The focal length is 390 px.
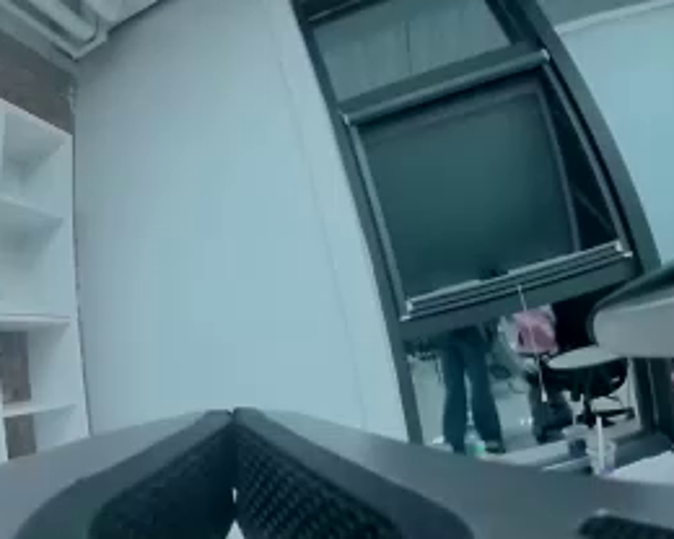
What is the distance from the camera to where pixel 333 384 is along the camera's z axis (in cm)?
117.1

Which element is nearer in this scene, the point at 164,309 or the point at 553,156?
the point at 164,309

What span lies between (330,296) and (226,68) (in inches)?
38.13

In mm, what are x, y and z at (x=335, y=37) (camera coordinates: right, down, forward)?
(37, -1125, 1742)

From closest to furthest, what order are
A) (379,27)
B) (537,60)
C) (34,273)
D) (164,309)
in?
(34,273), (164,309), (537,60), (379,27)

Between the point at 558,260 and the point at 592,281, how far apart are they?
0.454ft

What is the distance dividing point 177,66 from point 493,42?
143.0cm

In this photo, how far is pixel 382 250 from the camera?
1.439m

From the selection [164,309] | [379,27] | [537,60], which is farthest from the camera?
[379,27]

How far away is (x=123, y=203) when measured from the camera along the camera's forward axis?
4.546 ft

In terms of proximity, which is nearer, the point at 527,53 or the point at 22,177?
the point at 22,177

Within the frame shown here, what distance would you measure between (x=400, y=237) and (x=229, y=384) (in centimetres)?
83.1

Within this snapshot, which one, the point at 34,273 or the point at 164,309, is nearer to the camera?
the point at 34,273

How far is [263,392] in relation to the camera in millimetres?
1202

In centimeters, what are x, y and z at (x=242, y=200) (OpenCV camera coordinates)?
(-31.7, -23.5, 129.1)

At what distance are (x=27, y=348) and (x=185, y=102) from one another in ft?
3.660

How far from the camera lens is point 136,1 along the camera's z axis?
1388 mm

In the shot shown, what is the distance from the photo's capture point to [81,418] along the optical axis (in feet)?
3.131

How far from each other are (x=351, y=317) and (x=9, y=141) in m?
1.261

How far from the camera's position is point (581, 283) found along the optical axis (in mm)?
1330

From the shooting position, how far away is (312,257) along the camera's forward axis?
4.020 feet

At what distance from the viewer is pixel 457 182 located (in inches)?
60.31

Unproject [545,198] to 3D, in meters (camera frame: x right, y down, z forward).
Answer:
(0.817, -0.259, 1.493)
